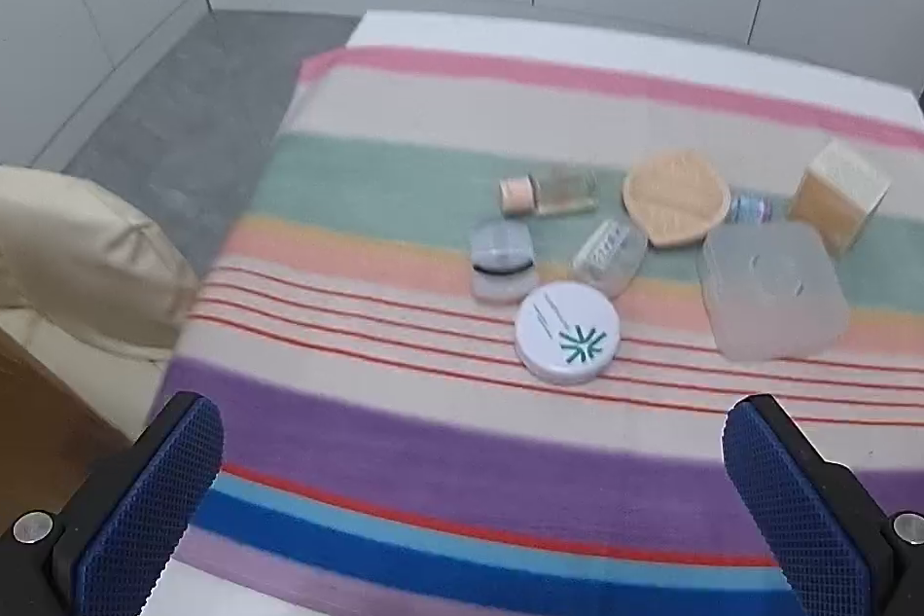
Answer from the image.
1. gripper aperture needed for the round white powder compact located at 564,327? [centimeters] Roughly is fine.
5
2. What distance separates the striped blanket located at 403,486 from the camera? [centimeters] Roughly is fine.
27
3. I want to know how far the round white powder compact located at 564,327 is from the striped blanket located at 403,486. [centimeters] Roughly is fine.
12
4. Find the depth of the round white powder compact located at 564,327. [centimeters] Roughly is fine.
31
